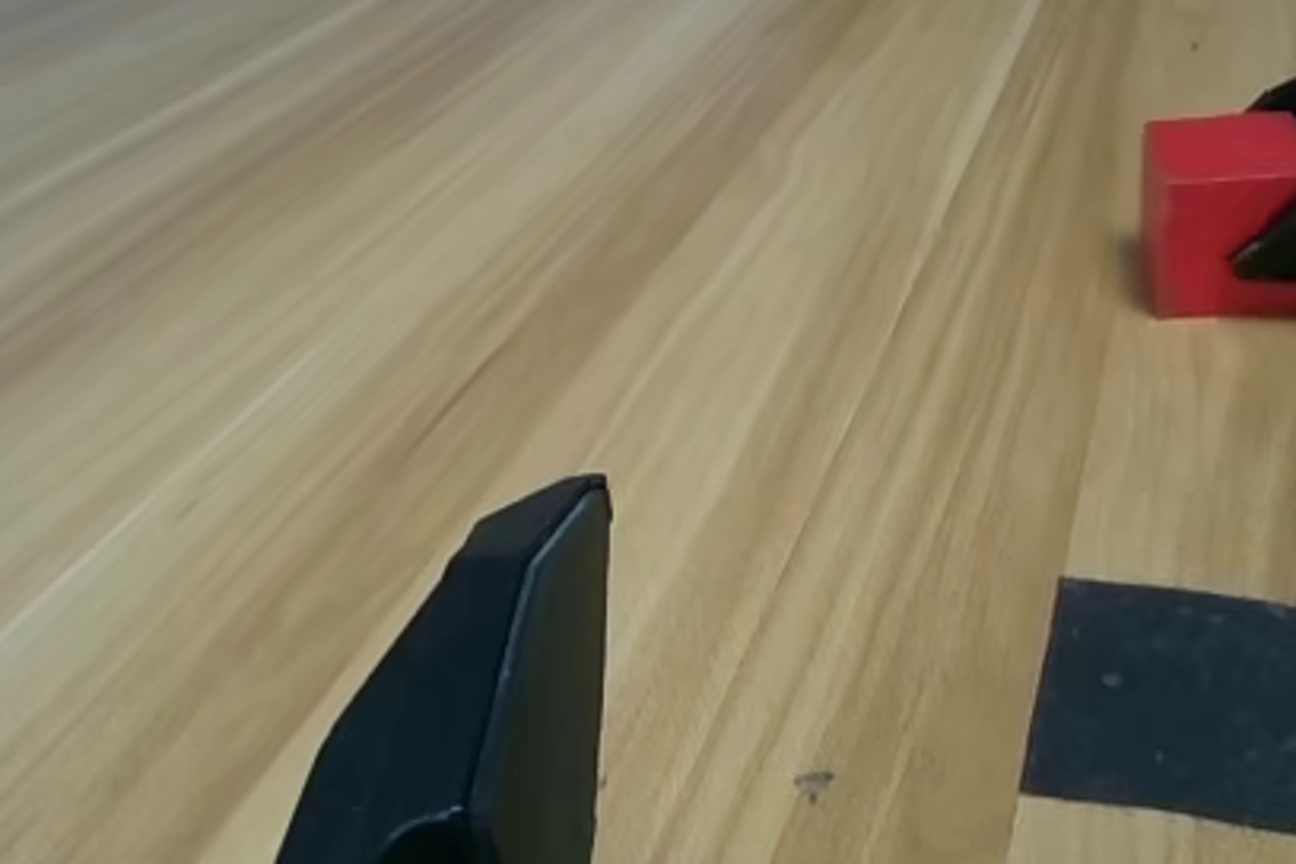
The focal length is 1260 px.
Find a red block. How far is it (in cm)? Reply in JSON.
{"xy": [1224, 220], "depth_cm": 31.0}
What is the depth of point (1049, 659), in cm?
23.6
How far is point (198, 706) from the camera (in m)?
0.248
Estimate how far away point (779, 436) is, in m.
0.304
